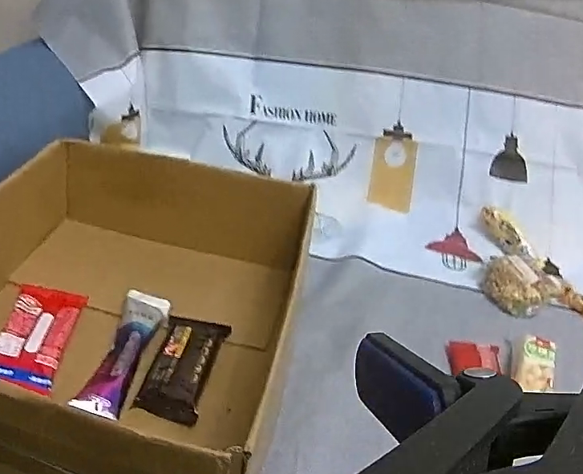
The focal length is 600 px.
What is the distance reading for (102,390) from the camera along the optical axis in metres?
0.431

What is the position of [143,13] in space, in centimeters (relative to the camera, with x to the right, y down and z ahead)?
(-20.7, -32.5, 81.0)

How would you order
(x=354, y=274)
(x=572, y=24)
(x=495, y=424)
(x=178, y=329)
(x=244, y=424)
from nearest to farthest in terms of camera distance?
(x=495, y=424)
(x=244, y=424)
(x=178, y=329)
(x=354, y=274)
(x=572, y=24)

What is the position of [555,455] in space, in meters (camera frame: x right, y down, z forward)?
(0.036, 0.029, 0.071)

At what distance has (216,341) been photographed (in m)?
0.503

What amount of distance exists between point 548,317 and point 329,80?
435 millimetres

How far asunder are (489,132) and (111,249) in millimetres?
528

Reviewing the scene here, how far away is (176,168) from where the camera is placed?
1.961 ft

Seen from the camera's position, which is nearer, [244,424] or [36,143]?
[244,424]

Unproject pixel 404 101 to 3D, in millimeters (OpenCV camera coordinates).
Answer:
(162, -185, 816)

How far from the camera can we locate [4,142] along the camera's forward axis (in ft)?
1.935

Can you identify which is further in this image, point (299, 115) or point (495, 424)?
point (299, 115)

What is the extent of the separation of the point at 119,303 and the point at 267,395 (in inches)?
9.99

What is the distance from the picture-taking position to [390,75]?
815mm

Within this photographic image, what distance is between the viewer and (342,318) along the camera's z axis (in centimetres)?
61.8

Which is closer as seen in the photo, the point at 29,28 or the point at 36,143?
the point at 36,143

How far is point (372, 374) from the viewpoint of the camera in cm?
13.0

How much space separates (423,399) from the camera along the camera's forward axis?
107mm

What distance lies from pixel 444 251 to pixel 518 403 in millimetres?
672

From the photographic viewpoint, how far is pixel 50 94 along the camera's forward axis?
69.4 centimetres

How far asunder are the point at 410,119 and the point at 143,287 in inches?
17.65

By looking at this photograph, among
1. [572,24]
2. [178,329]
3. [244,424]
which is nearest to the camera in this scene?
[244,424]

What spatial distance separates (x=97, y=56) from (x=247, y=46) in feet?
0.699
